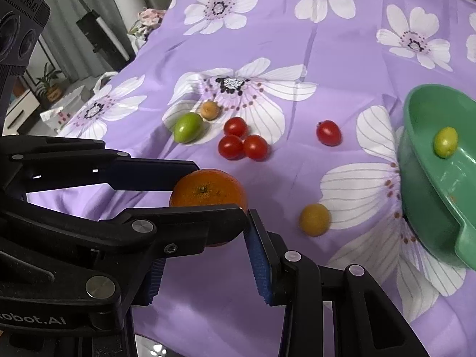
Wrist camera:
For a robot that picked up the purple flowered cloth at (291, 43), which way would it carry it to reach the green fruit at (188, 126), left or right in the frame?

Left

If the robot picked up the small yellow fruit at (315, 216), which horizontal direction would it need to carry it to reach the green fruit at (188, 126)?

Left

In this photo, would you say the small yellow fruit at (315, 216) is down or up from the purple flowered cloth at (291, 43)?

Down

The small yellow fruit at (315, 216) stays put while the green fruit at (188, 126) is moved to it. Is that move closer to the camera or farther from the camera?

Closer

